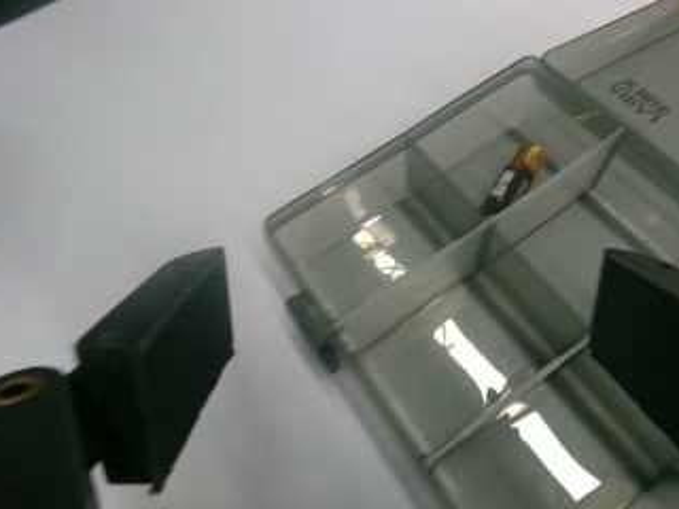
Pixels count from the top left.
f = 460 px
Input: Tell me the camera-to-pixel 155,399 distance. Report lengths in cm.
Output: 6.9 cm.
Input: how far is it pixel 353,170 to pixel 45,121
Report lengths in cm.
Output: 20.0 cm.
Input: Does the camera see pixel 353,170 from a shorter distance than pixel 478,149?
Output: Yes.
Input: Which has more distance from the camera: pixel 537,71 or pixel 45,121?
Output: Pixel 45,121.
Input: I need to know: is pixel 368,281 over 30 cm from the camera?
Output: No.
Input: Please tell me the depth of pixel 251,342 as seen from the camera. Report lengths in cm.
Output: 19.5 cm.
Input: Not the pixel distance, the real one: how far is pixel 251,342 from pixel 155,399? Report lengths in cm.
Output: 12.7 cm.
